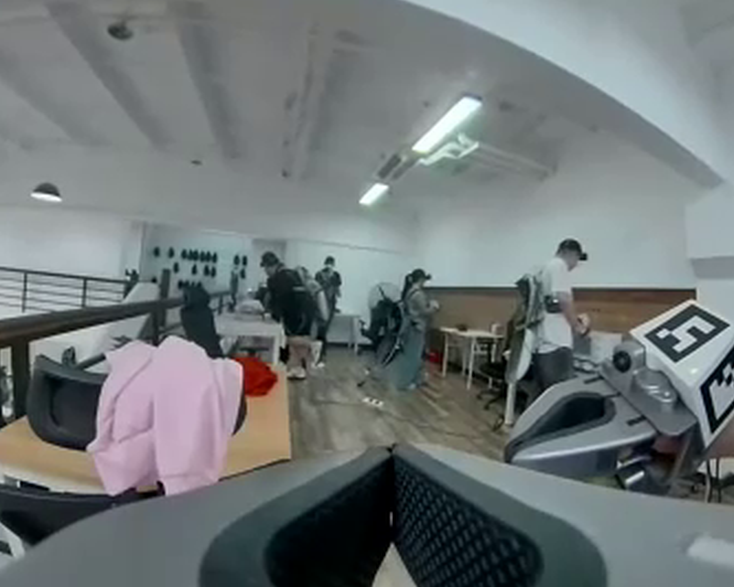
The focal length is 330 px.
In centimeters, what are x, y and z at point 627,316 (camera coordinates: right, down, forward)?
(220.2, 21.7, 237.2)

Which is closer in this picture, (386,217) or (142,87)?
(142,87)

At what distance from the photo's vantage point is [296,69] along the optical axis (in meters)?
3.240

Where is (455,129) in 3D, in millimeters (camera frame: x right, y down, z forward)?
(830, -1580, 2921)

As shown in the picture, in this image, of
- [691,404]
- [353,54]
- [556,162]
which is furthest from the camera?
[556,162]

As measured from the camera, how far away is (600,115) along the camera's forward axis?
1232 millimetres

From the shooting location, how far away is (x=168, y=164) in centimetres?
514.0

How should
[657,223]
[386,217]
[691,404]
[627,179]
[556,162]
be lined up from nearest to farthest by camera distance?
[691,404] → [657,223] → [627,179] → [556,162] → [386,217]

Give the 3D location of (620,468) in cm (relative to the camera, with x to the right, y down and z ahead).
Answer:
(17.8, 12.8, 18.6)

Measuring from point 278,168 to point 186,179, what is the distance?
1.606 metres

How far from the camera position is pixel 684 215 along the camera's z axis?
1.915 meters

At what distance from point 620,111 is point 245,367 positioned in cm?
204.2

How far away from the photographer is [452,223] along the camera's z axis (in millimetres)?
5199

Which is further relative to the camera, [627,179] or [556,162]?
[556,162]

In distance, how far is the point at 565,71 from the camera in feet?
3.349

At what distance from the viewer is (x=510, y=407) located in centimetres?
287.1

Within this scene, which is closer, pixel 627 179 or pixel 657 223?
pixel 657 223

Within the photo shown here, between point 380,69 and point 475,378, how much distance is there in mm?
3984

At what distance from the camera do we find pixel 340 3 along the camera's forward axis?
89.3 centimetres

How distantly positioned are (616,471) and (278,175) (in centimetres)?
602.6

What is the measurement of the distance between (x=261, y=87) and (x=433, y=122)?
88.42 inches

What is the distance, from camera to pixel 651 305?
215.3 cm

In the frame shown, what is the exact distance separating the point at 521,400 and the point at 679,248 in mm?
1944
